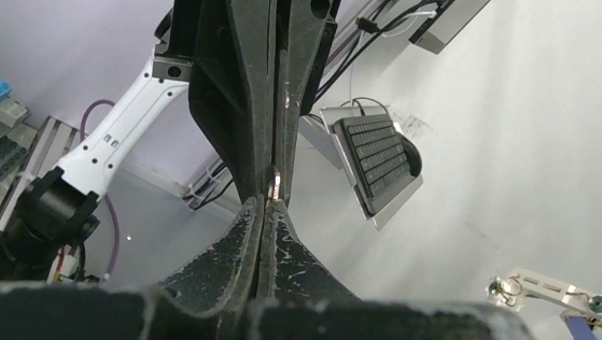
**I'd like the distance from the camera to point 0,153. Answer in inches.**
Somewhere near 25.9 in.

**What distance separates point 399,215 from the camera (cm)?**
135.9 cm.

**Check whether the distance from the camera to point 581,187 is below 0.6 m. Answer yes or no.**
No.

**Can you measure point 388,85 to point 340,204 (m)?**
About 0.378 m, straight-line.

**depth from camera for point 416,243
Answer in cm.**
About 146.4 cm from the camera.

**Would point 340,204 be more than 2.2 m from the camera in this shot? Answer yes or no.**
No.

